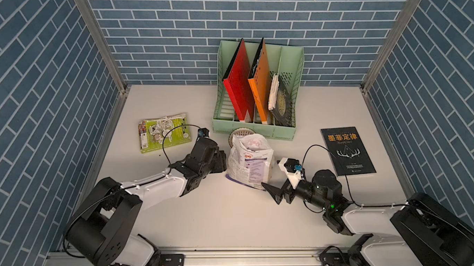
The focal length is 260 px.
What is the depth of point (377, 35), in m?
1.070
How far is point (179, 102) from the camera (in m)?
1.173
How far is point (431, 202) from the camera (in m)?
0.487
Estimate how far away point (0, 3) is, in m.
0.608
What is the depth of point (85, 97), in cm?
96.8
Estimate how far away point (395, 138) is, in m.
1.069
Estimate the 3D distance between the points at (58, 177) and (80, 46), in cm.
46.7
